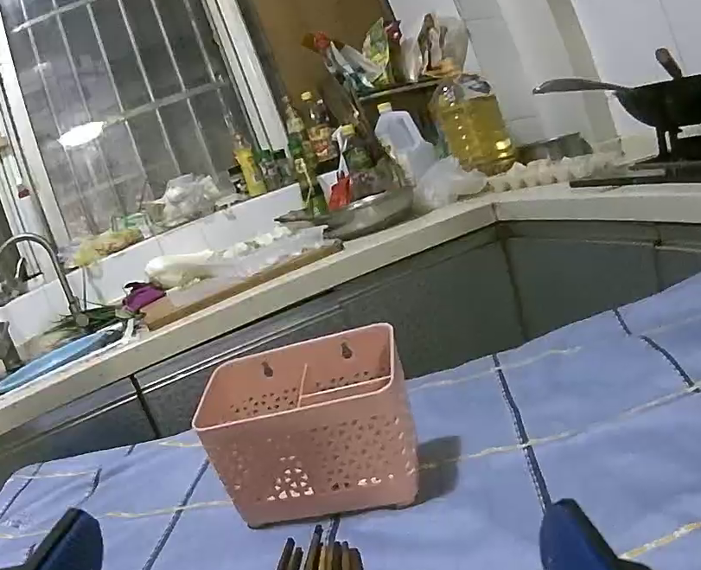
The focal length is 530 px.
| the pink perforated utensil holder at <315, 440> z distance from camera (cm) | 38 |
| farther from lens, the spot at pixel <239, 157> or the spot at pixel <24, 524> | spot at pixel <239, 157> |
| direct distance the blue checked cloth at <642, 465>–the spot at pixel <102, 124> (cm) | 161 |
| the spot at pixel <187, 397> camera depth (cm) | 84 |
